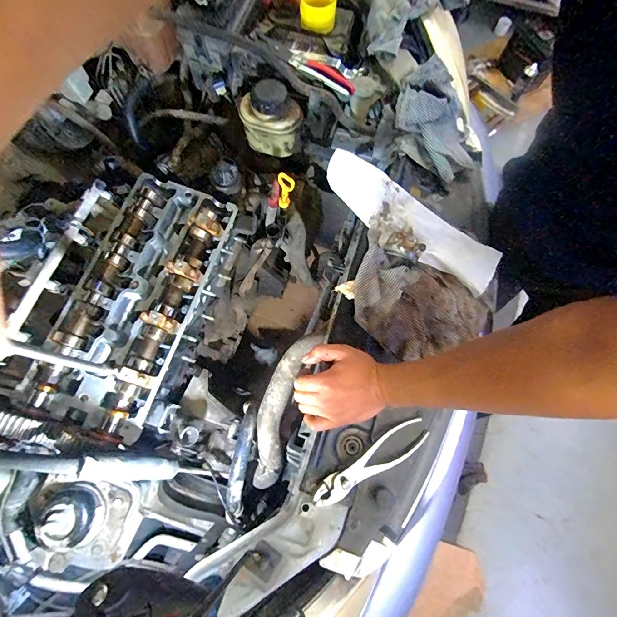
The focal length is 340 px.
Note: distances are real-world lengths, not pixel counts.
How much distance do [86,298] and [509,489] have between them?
4.548ft

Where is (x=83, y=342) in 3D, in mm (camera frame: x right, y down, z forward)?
(-361, 55, 537)

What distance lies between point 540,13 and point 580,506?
2.107 metres

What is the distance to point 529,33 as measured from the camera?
1.656 meters

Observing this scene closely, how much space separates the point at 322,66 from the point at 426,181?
0.982 ft

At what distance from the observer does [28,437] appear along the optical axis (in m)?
0.454

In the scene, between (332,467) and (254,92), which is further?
(254,92)

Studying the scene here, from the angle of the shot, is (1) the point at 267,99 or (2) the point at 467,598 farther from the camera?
(2) the point at 467,598

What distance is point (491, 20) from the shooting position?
1714 millimetres

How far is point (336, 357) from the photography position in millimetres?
471

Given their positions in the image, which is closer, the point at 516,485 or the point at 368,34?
the point at 368,34

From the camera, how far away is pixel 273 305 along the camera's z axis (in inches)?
51.67

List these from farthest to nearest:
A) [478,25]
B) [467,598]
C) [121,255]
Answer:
[478,25], [467,598], [121,255]

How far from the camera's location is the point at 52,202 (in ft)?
2.054

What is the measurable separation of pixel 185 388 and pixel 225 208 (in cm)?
38.2

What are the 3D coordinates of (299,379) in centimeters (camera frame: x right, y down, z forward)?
(-1.2, 10.1, 48.0)

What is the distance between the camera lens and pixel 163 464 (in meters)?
0.484

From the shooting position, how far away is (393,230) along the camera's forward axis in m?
0.578

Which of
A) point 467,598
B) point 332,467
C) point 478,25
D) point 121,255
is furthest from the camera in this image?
point 478,25

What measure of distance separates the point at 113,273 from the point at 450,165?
0.624 m

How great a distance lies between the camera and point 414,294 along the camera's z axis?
0.517 m

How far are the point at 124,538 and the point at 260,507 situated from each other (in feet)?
0.776

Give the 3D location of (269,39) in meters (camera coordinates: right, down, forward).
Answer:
(-0.073, -0.511, 0.655)
